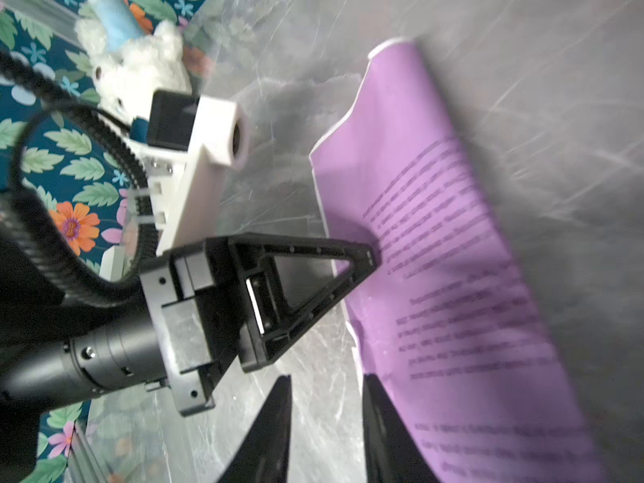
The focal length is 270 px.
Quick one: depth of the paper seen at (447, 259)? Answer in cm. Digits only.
13.0
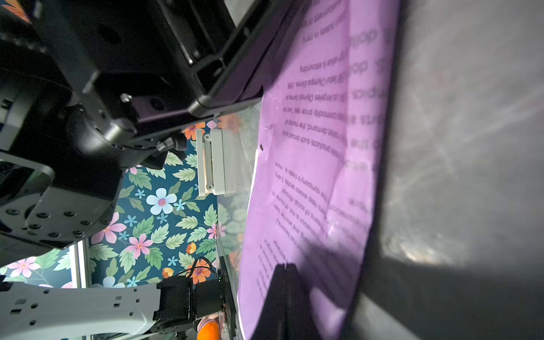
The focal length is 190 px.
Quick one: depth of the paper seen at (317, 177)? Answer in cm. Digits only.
8.2
